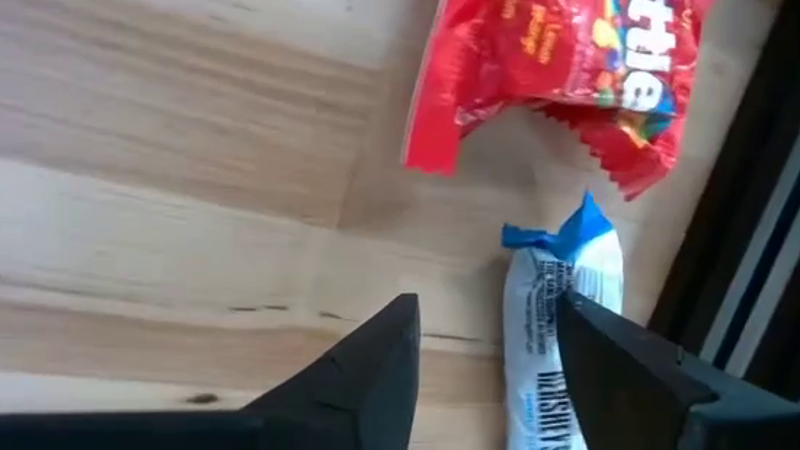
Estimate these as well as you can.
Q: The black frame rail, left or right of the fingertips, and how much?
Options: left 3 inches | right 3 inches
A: right 3 inches
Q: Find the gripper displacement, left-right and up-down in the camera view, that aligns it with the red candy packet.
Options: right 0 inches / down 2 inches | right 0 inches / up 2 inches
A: right 0 inches / up 2 inches
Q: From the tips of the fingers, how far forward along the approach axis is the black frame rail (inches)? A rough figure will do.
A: 1 inch
